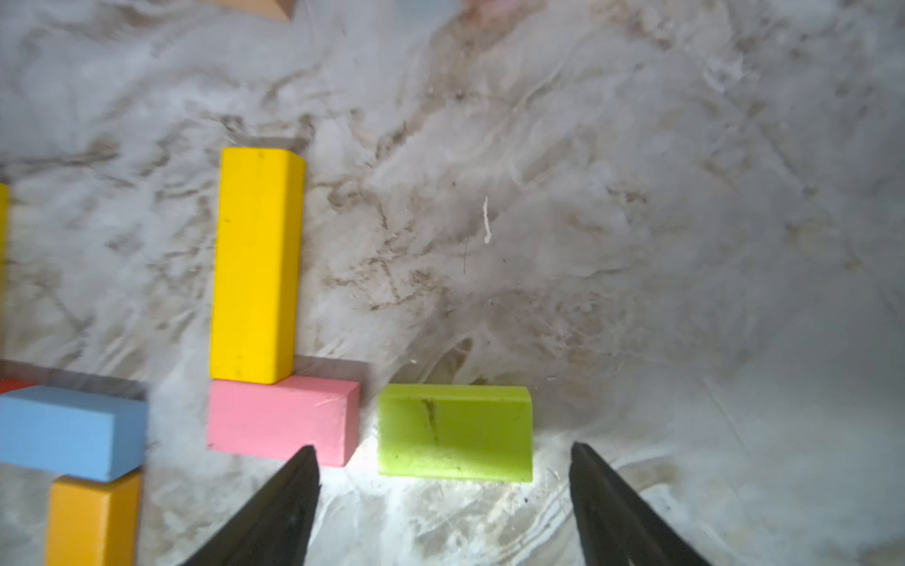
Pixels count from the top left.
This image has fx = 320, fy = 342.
measured fingertip distance to the green block: 3cm
